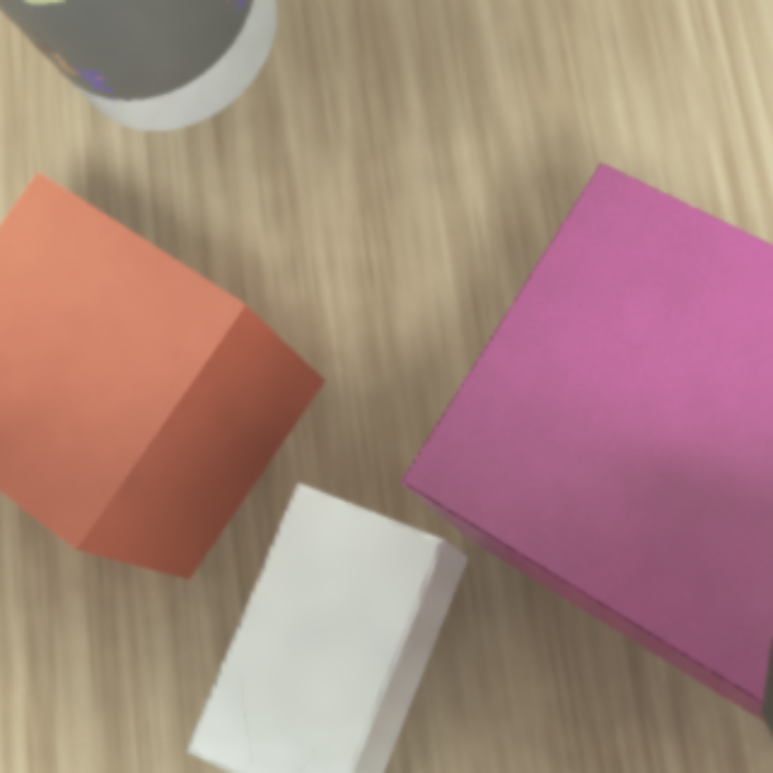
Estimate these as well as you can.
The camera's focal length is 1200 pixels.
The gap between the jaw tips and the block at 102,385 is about 12.6 centimetres.
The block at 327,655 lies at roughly 21.8 centimetres from the camera.
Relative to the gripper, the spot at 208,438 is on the left.
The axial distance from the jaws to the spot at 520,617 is 12.4 centimetres.
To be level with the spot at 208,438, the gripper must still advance 12.7 centimetres.
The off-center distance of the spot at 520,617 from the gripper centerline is 3.9 centimetres right.
